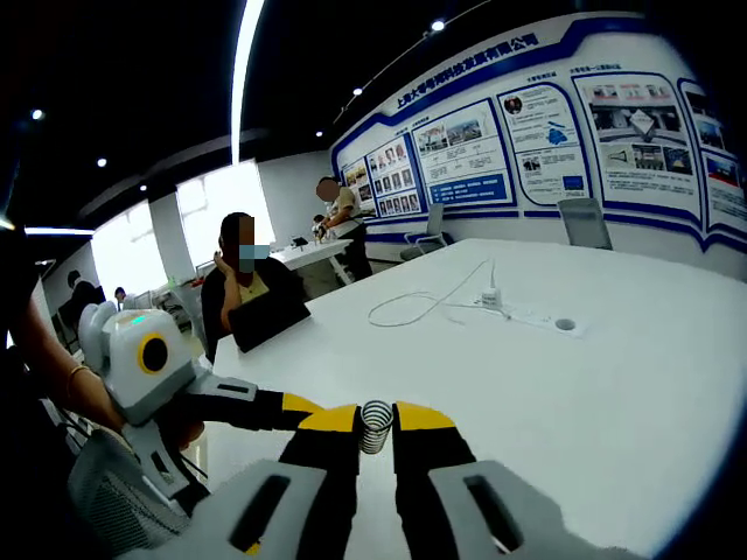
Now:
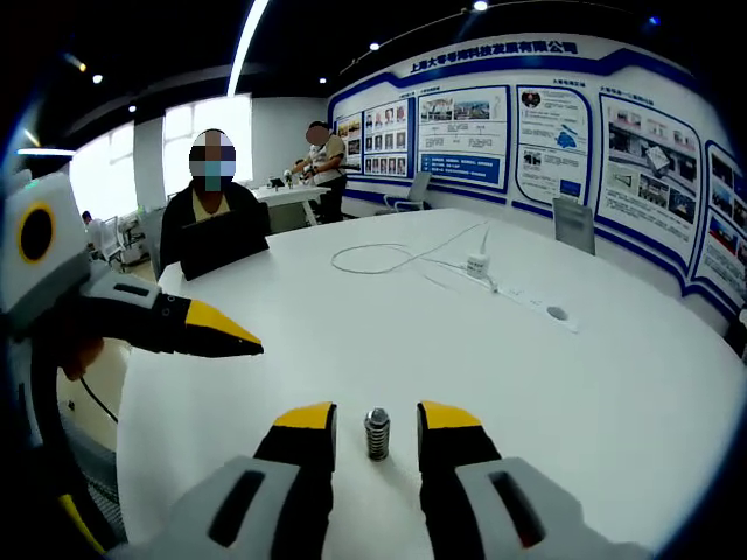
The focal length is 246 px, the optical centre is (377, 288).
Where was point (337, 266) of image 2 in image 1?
[374, 323]
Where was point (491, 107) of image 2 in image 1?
[481, 124]
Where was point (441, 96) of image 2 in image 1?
[433, 125]
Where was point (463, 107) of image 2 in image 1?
[456, 131]
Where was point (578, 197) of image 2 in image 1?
[583, 189]
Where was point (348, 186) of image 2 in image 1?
[368, 231]
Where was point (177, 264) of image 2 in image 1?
[229, 337]
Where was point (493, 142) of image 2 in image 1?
[491, 159]
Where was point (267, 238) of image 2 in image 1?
[307, 304]
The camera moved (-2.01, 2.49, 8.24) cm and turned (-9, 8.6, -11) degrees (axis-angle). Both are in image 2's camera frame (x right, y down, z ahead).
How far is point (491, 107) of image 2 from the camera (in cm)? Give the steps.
Same point in image 1: (481, 124)
Lens distortion: too large to triangulate
Depth by eye ≈ 163.9 cm
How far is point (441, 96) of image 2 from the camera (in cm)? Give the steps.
Same point in image 1: (433, 125)
Lens distortion: too large to triangulate
Depth by eye ≈ 200.3 cm
